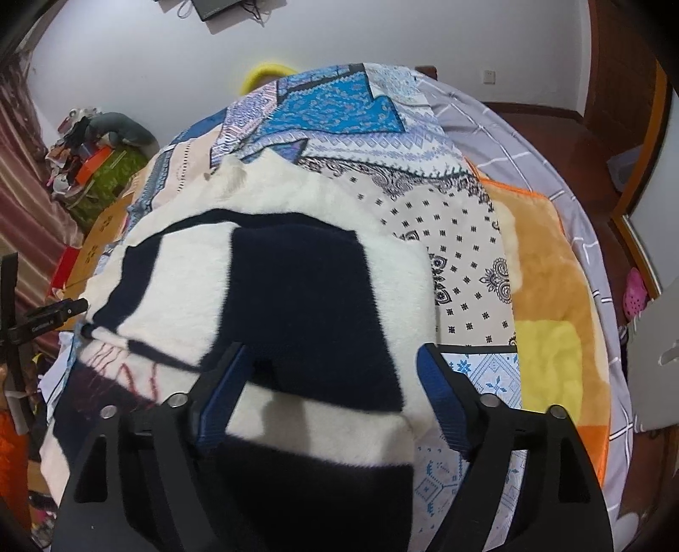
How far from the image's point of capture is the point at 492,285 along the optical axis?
21.9cm

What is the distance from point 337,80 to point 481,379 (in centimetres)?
62.2

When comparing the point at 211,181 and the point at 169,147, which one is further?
the point at 169,147

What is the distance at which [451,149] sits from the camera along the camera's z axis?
1.010 feet

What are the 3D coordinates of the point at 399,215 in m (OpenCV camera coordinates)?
(0.070, -0.069, 0.257)

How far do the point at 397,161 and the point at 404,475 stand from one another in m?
0.329

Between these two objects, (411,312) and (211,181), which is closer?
(411,312)

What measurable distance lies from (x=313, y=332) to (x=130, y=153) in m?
1.879

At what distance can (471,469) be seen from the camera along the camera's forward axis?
0.044 meters

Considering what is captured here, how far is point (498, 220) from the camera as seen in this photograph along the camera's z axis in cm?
23.9

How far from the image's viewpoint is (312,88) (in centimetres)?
48.7

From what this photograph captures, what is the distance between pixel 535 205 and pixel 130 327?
1.470 feet

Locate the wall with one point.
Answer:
(169,63)

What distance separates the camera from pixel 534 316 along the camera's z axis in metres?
0.196

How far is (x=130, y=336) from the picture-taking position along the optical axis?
0.499 ft

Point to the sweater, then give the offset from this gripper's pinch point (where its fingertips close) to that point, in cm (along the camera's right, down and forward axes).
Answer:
(271, 271), offset (-4.0, -4.4, 4.0)

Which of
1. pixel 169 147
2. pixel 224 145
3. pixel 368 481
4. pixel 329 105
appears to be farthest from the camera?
pixel 169 147

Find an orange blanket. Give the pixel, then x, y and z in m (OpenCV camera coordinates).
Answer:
[547,306], at (0.212, 0.023, 0.191)

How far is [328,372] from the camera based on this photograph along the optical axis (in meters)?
0.131

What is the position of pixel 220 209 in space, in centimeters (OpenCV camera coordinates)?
(-11.2, -7.3, 24.1)
